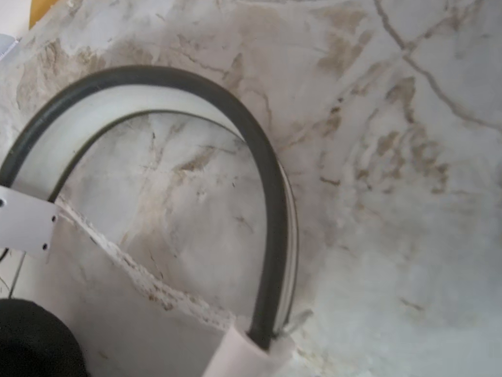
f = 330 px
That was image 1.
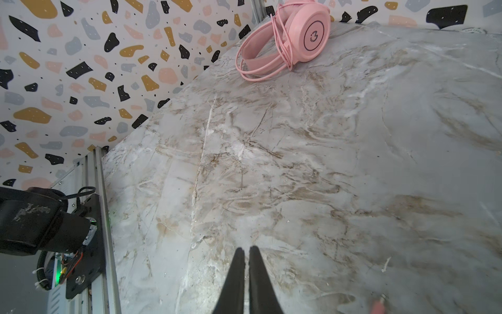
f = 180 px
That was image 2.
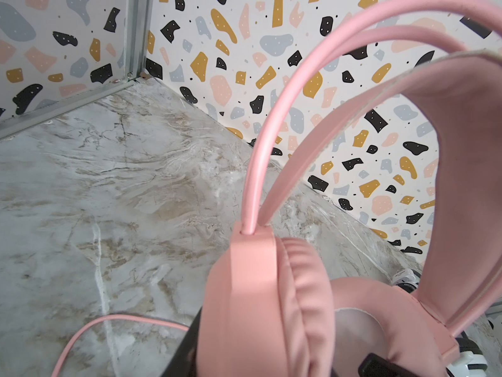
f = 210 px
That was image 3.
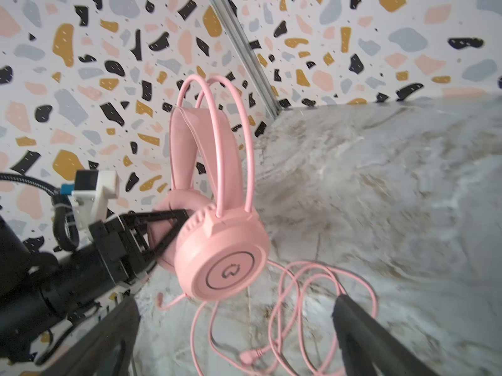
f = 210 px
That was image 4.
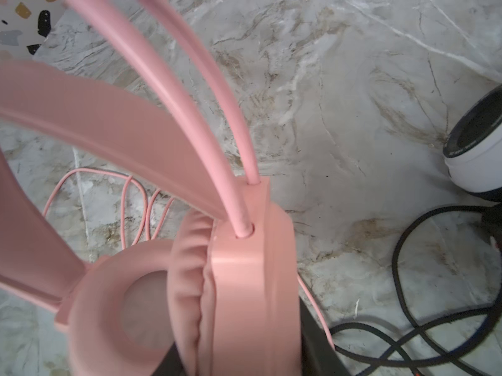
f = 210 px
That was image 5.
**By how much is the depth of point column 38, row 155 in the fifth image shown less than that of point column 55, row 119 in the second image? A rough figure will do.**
17 cm

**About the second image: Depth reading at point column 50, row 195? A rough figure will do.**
30 cm

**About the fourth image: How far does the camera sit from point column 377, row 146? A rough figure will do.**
42 cm

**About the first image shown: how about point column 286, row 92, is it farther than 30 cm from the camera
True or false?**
false

